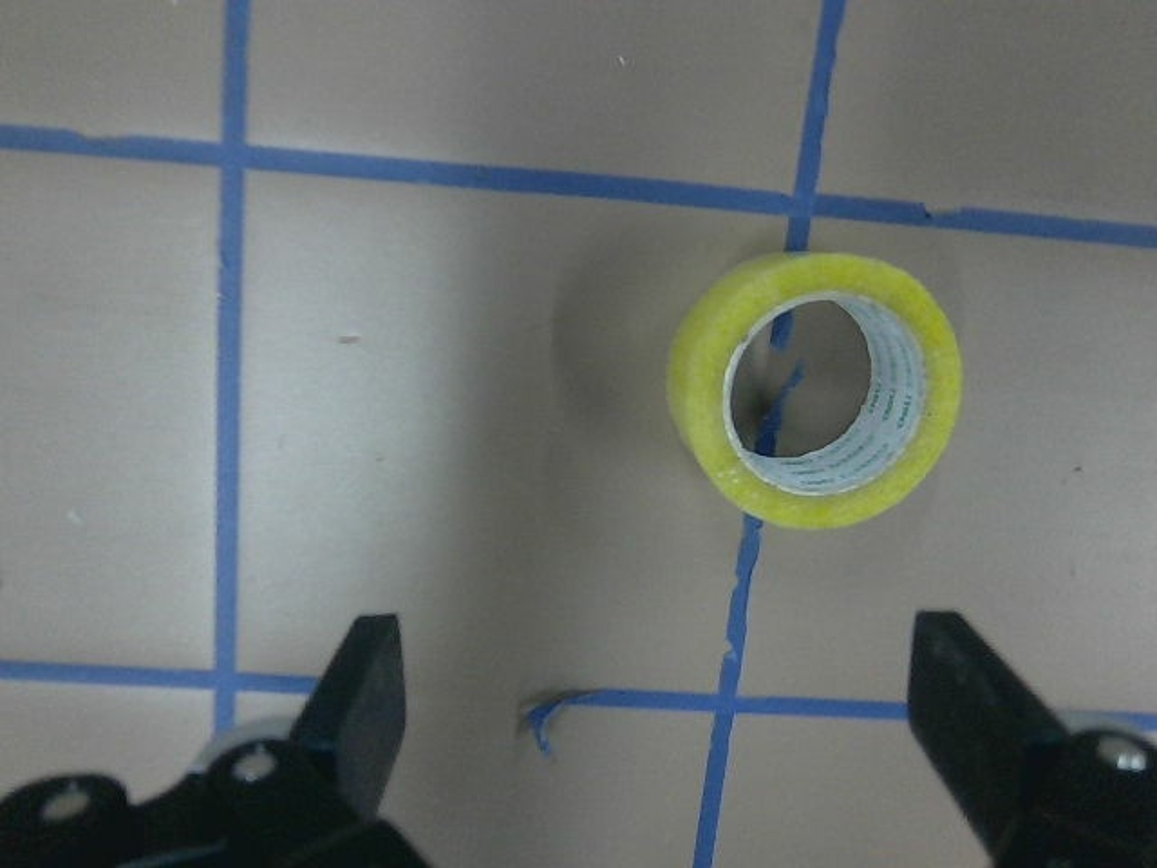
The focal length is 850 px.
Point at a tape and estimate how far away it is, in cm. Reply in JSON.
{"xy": [834, 487], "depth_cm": 36.8}
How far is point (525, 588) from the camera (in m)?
0.405
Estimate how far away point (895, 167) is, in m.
0.370
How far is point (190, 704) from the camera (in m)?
0.409
